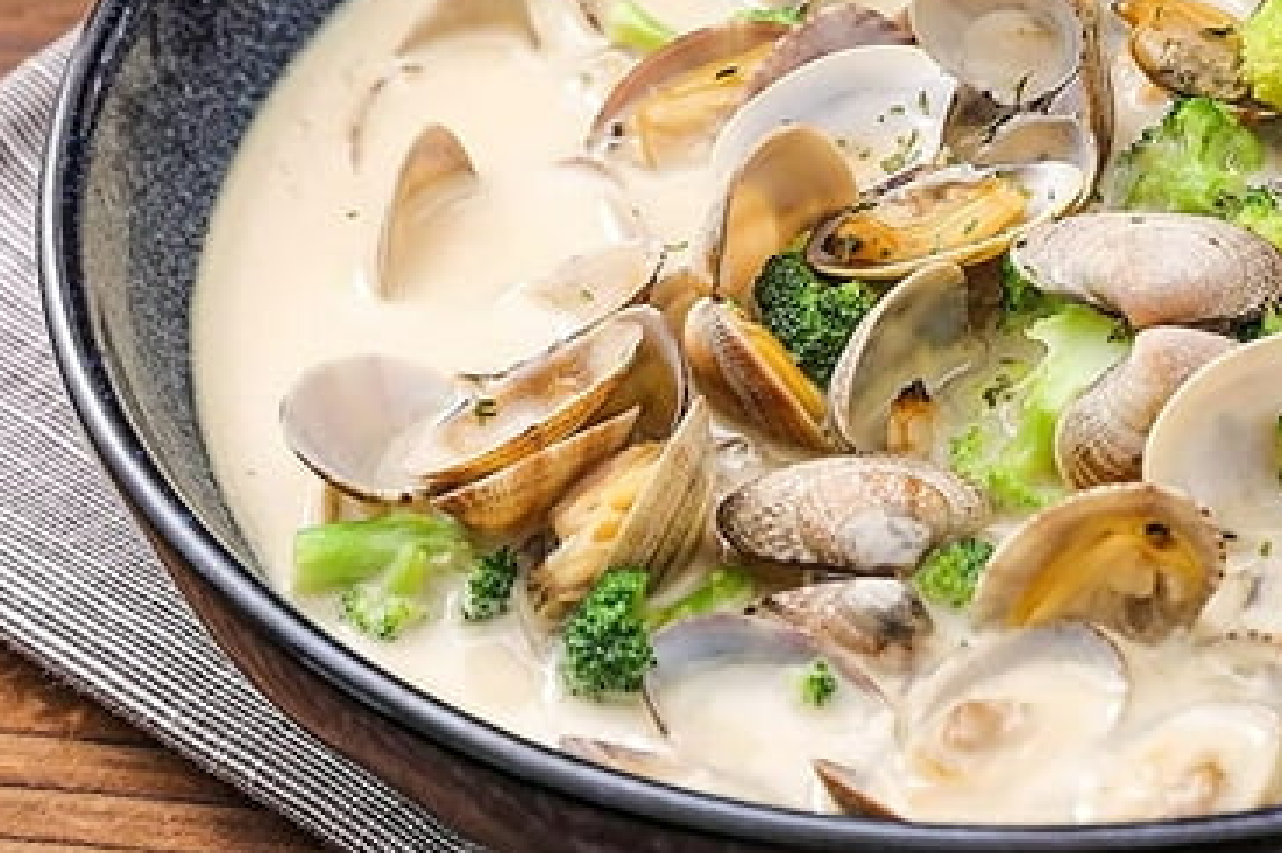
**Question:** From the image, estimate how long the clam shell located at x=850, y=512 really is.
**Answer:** 0.032 meters.

